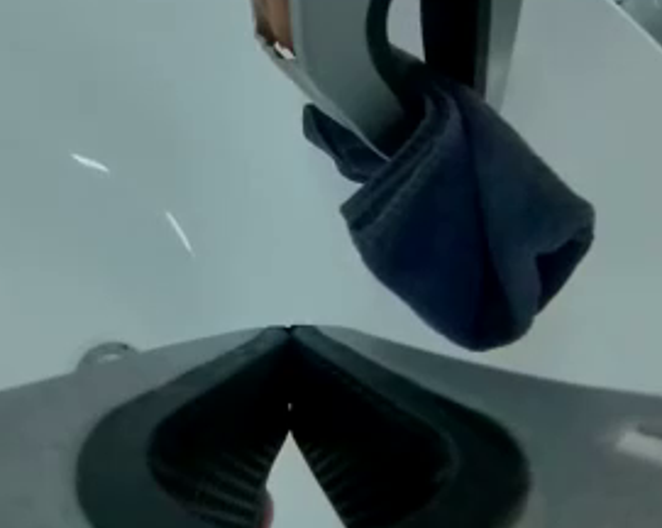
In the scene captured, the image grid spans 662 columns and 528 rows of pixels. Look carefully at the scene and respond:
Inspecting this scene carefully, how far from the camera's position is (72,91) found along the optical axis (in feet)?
0.904

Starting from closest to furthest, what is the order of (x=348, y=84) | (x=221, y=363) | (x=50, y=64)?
(x=221, y=363) < (x=348, y=84) < (x=50, y=64)

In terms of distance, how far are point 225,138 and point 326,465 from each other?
291 millimetres

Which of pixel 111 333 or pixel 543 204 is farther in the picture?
pixel 111 333

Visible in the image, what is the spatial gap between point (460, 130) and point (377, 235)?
0.157ft

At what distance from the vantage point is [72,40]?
0.257 metres

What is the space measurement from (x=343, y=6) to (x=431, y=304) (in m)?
0.111

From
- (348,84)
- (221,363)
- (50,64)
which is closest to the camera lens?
(221,363)

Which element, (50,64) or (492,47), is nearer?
(492,47)

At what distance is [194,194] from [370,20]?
0.262 metres

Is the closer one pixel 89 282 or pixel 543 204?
pixel 543 204

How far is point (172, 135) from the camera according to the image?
0.307 metres

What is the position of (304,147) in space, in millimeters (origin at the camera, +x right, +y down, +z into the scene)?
(-24, -103, 319)

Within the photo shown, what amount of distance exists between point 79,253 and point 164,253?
0.272 feet

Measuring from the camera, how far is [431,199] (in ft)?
0.414

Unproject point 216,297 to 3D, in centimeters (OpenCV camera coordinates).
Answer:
(-10.6, 3.4, 34.3)

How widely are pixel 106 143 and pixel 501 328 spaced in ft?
1.136

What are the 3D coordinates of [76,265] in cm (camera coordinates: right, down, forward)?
(-23.5, 1.3, 30.6)

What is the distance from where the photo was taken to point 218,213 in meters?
0.330

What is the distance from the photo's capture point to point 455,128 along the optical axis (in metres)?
0.122

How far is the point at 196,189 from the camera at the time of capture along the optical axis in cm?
32.3

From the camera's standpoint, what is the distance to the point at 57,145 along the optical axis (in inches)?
11.25

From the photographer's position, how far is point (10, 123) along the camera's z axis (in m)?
0.266
